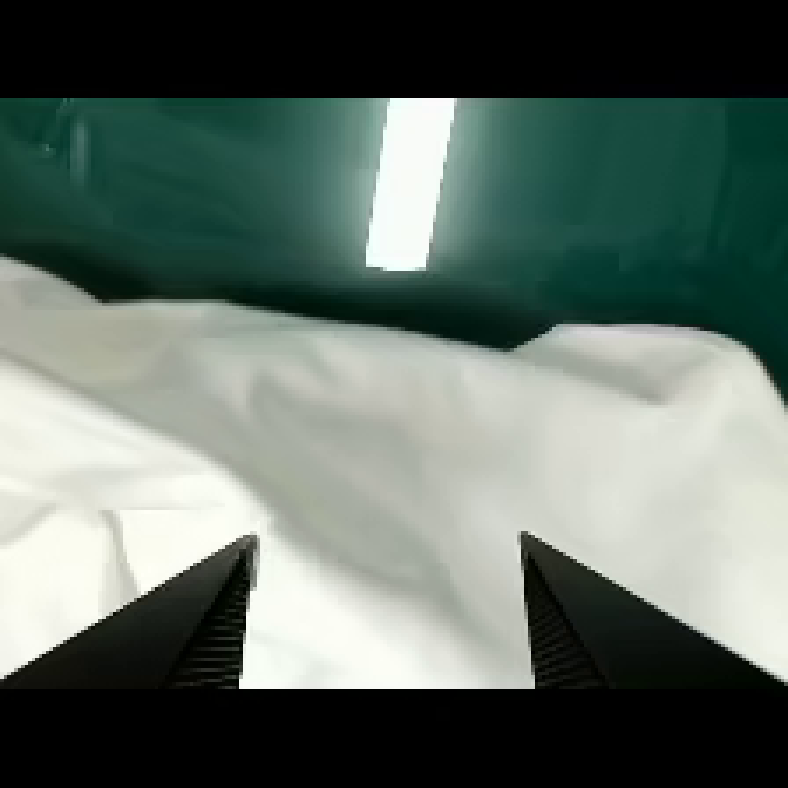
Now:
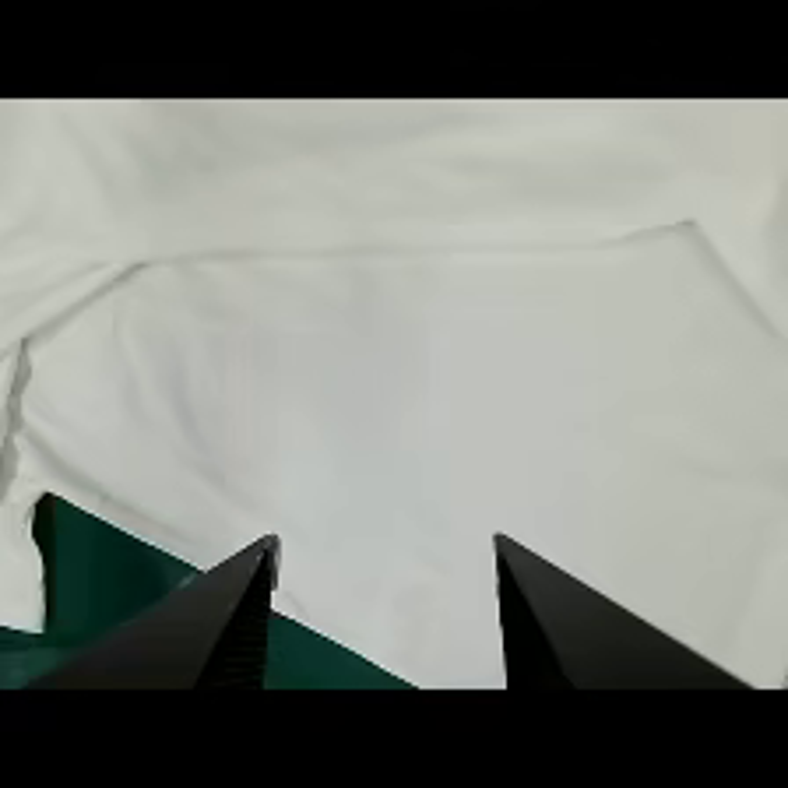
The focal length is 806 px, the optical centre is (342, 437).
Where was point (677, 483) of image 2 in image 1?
[705, 560]
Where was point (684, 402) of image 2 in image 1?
[729, 454]
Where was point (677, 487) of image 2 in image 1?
[705, 565]
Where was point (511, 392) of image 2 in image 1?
[473, 417]
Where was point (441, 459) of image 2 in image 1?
[371, 497]
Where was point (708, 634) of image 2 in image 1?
out of view
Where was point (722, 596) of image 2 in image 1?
out of view
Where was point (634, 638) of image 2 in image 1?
on the gripper
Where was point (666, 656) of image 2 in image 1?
on the gripper
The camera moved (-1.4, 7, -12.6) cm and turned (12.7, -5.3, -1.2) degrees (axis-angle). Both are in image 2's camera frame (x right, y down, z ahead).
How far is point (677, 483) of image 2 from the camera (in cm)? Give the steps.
Same point in image 1: (705, 560)
Lens distortion: small
With the camera's turn undone = (705, 560) rotated by (-12.7, 5.3, 1.2) degrees = (822, 774)
Shift in y = 774 − 483 = 291 px
Pixels from centre = 774 − 437 = 337 px
Depth = (focal length × move down − pixels from centre × move ahead) / shift = (806 × 7 − 337 × (-12.6)) / 291 = (5642 − (-4246.2)) / 291 = 9888.2 / 291 = 34.0 cm
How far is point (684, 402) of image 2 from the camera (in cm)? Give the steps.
Same point in image 1: (729, 454)
Lens distortion: small
With the camera's turn undone = (729, 454) rotated by (-12.7, 5.3, 1.2) degrees = (838, 652)
Shift in y = 652 − 402 = 250 px
Pixels from centre = 652 − 437 = 215 px
Depth = (focal length × move down − pixels from centre × move ahead) / shift = (806 × 7 − 215 × (-12.6)) / 250 = (5642 − (-2709)) / 250 = 8351 / 250 = 33.4 cm
